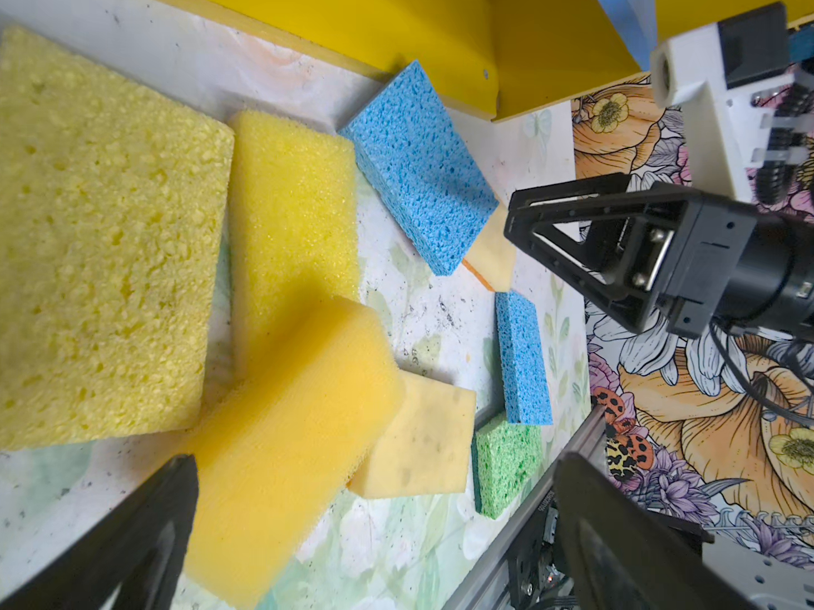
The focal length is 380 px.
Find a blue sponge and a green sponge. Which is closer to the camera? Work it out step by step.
Blue sponge: at (415, 161), depth ≈ 25.6 cm
Green sponge: at (504, 444), depth ≈ 34.5 cm
Compare the depths: 25.6 < 34.5
Closer: blue sponge
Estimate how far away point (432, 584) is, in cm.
28.6
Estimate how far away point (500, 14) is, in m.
0.378
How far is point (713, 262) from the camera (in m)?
0.174
